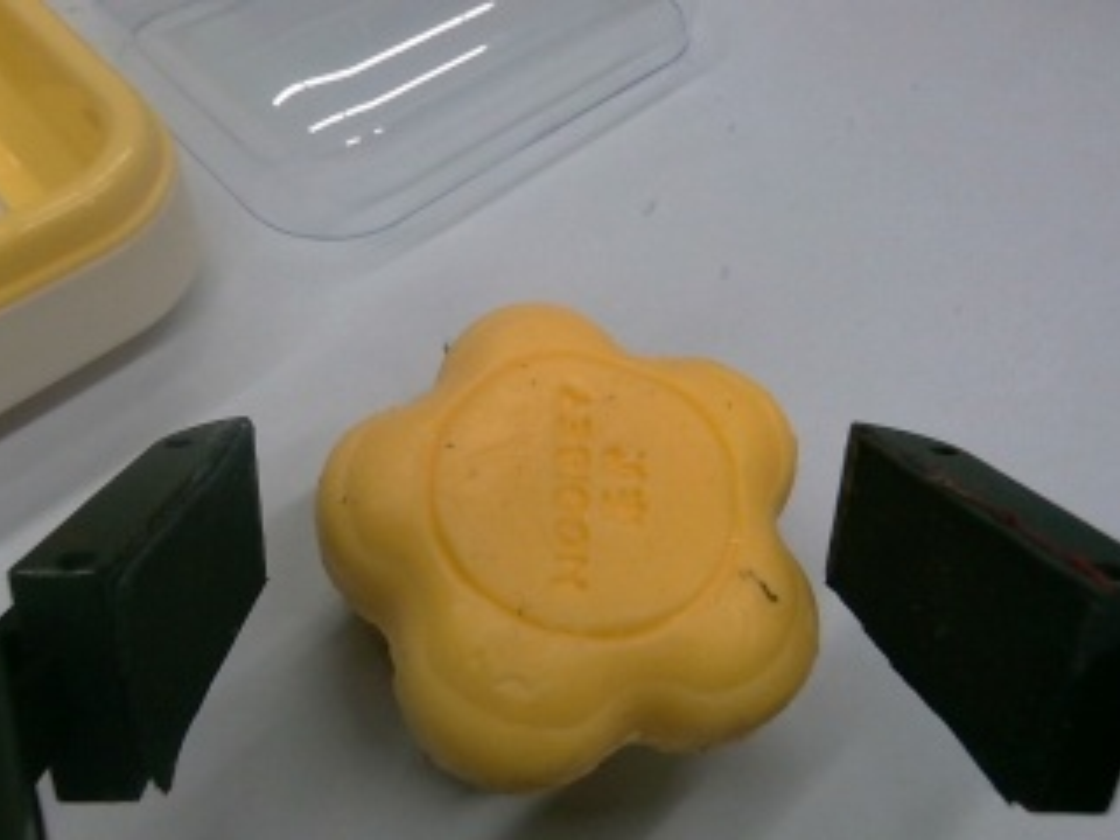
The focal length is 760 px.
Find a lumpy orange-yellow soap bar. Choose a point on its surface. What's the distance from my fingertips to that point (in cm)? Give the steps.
Where the fingertips would meet: pixel (537, 470), depth ≈ 11.4 cm
Lumpy orange-yellow soap bar: pixel (558, 554), depth ≈ 8.6 cm
Forward = object depth − fingertip depth = 8.6 − 11.4 = -2.8 cm
Right of the fingertips ≈ 0.0 cm
Down from the fingertips ≈ 0.8 cm
Straight-line distance = √(forward² + right² + down²) = √((-2.8)² + 0.0² + 0.8²) = 2.9 cm
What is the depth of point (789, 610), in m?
0.085
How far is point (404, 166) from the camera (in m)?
0.167
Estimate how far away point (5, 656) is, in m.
0.060
